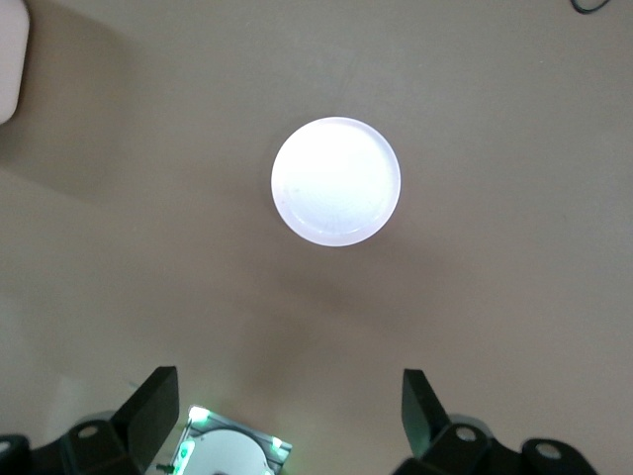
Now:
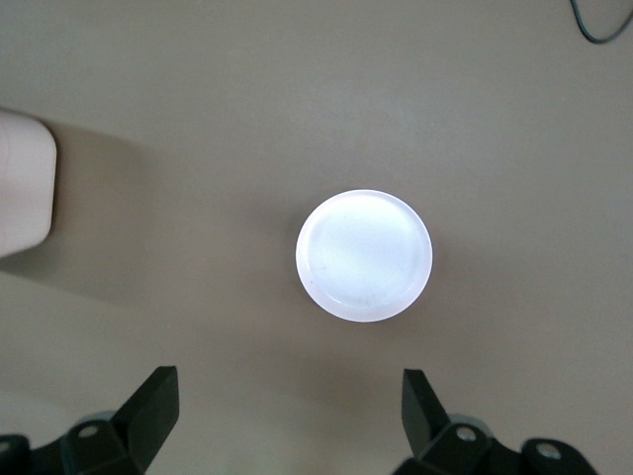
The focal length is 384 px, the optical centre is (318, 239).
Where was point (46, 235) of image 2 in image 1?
[11, 116]
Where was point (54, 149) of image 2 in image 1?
[28, 22]
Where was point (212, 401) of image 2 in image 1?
[170, 306]
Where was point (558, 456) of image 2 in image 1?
on the gripper
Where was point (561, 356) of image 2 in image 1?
[494, 299]
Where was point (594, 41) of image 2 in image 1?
[580, 10]
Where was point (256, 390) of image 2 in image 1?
[215, 300]
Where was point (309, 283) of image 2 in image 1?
[280, 203]
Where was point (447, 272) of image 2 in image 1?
[410, 210]
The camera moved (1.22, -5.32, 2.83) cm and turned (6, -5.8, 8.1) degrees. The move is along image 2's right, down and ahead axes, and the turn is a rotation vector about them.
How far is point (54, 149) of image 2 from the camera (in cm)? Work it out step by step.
Same point in image 1: (28, 22)
Lens distortion: small
Without the rotation = (28, 22) rotated by (-6, 5.8, -8.1) degrees = (74, 119)
Disparity in y = 119 - 149 = -30 px
Pixels from centre = 119 - 239 = -120 px
Depth = (focal length * move down - pixels from centre * move ahead) / disparity = (384 * (-5.32) - (-120) * 2.83) / (-30) = (-2042.88 - (-339.6)) / (-30) = -1703.28 / (-30) = 56.8 cm
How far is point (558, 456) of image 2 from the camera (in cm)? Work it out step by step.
Same point in image 1: it moves with the camera, so can't triangulate
Depth ~ 9.3 cm
